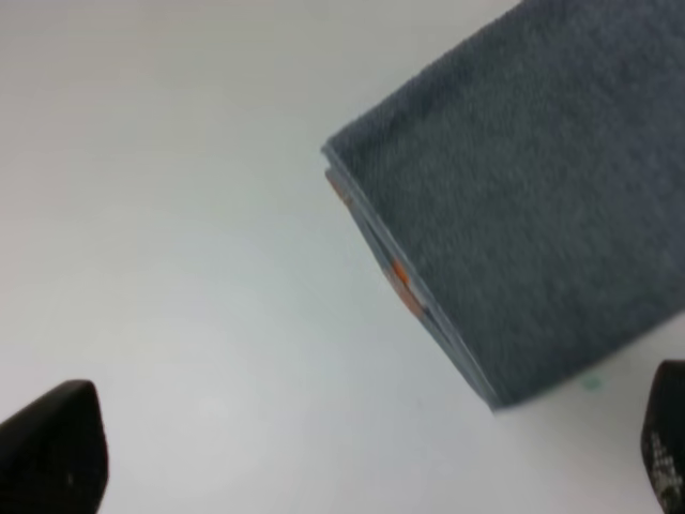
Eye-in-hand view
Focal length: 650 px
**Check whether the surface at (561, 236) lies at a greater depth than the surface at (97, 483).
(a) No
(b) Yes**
(b) Yes

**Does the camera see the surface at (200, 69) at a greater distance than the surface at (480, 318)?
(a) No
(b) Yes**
(b) Yes

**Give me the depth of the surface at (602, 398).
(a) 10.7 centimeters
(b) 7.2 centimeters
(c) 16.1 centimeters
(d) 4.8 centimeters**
(a) 10.7 centimeters

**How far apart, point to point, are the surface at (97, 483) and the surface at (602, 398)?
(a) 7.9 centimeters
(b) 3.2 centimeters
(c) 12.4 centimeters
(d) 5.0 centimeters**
(a) 7.9 centimeters

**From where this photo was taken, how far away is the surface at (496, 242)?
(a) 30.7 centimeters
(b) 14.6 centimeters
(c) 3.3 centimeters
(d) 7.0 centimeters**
(a) 30.7 centimeters

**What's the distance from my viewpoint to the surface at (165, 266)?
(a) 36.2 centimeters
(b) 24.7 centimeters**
(a) 36.2 centimeters

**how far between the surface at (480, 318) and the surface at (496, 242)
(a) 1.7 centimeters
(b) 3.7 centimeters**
(b) 3.7 centimeters

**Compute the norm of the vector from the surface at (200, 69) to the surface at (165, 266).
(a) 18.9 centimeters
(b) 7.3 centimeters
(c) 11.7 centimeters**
(c) 11.7 centimeters

